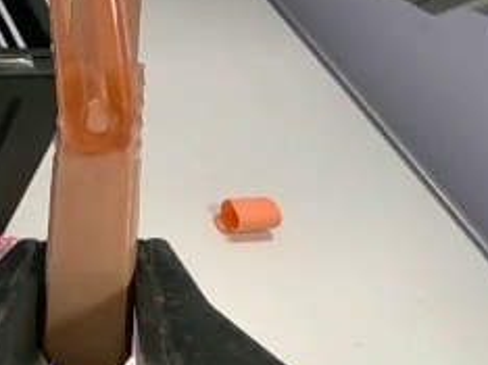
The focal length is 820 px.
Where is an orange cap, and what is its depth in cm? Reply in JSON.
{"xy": [238, 213], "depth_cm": 54.2}
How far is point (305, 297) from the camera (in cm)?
54.1
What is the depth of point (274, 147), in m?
0.645
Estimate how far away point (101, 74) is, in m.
0.116
